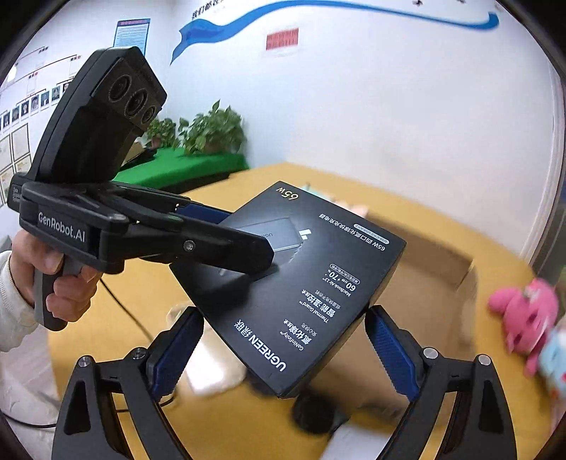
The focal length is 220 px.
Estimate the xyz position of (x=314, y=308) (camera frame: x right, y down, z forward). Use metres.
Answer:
(0.015, 0.030, 0.101)

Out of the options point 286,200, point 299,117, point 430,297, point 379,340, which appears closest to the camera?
point 379,340

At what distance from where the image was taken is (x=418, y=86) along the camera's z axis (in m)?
0.56

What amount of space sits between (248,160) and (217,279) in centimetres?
137.6

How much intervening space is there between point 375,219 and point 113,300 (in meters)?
0.58

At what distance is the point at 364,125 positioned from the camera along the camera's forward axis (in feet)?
2.61

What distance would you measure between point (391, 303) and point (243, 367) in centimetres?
26.1

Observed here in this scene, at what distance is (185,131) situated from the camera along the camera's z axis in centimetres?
123.5

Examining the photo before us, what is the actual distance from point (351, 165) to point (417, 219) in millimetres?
421

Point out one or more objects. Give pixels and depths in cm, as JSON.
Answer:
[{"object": "yellow table", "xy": [425, 219], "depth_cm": 65.2}]

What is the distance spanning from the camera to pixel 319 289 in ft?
0.35

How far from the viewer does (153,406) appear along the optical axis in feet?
0.15

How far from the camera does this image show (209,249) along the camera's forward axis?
9.1 centimetres

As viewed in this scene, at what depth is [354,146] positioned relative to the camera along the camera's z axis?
874 mm

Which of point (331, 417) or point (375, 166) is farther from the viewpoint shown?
point (375, 166)

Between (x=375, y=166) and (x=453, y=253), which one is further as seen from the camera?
(x=375, y=166)

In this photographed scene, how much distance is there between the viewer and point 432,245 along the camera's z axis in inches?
15.22

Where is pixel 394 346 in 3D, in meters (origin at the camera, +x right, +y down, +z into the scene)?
(0.051, 0.045, 0.081)
